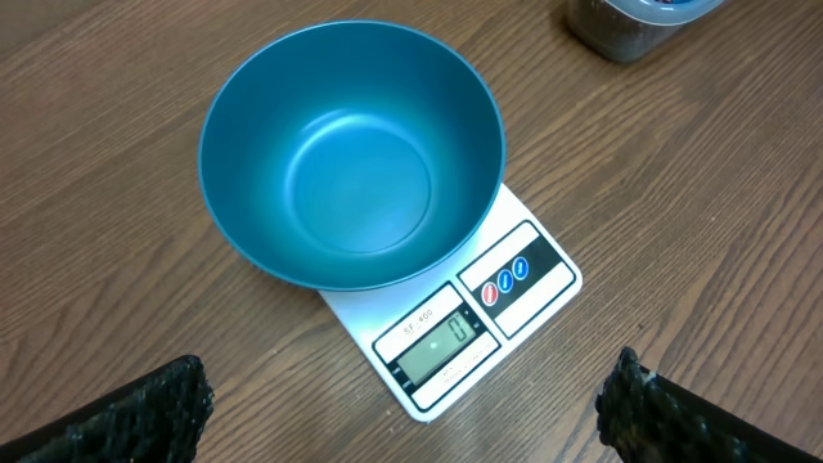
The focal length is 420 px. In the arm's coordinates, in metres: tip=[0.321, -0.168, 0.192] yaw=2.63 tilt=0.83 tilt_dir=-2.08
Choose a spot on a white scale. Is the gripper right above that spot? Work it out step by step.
White scale: at (435, 327)
Where the gripper would land: (409, 389)
Gap right in the image ≈ 0.016 m
Gap up in the image ≈ 0.039 m
Image right, in the arm's axes = (cos(yaw), sin(yaw)) = (cos(2.63), sin(2.63)) = (-0.872, 0.490)
Image up, in the arm's axes = (-sin(yaw), cos(yaw)) = (-0.490, -0.872)
Move = gap right · image right + gap up · image up = 0.016 · (-0.872, 0.490) + 0.039 · (-0.490, -0.872) = (-0.033, -0.026) m
Target = tip + move = (0.321, -0.168) + (-0.033, -0.026) = (0.288, -0.194) m
Distance to move = √((-0.033)² + (-0.026)²) = 0.042 m
Lined up (within 0.02 m)? 0.042 ≥ 0.02, so no
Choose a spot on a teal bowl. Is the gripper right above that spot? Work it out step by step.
Teal bowl: at (352, 158)
Where the gripper would land: (409, 389)
Gap right in the image ≈ -0.042 m
Gap up in the image ≈ 0.153 m
Image right, in the arm's axes = (cos(yaw), sin(yaw)) = (cos(2.63), sin(2.63)) = (-0.872, 0.490)
Image up, in the arm's axes = (-sin(yaw), cos(yaw)) = (-0.490, -0.872)
Move = gap right · image right + gap up · image up = -0.042 · (-0.872, 0.490) + 0.153 · (-0.490, -0.872) = (-0.038, -0.154) m
Target = tip + move = (0.321, -0.168) + (-0.038, -0.154) = (0.283, -0.322) m
Distance to move = √((-0.038)² + (-0.154)²) = 0.159 m
Lined up (within 0.02 m)? 0.159 ≥ 0.02, so no
